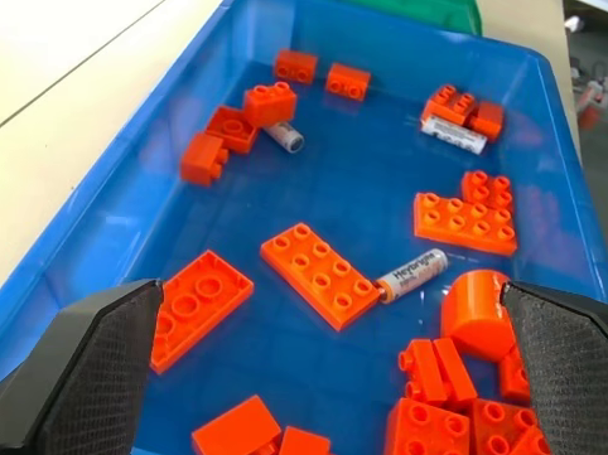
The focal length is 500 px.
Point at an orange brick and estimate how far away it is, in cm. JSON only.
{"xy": [331, 285], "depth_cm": 24.9}
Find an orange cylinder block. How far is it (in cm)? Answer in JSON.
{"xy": [477, 323], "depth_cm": 22.4}
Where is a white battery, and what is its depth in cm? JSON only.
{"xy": [409, 276], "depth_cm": 25.8}
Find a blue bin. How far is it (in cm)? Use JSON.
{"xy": [131, 222], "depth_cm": 24.1}
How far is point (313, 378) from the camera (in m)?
0.225
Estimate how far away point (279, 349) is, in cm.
23.2
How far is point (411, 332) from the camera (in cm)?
24.9
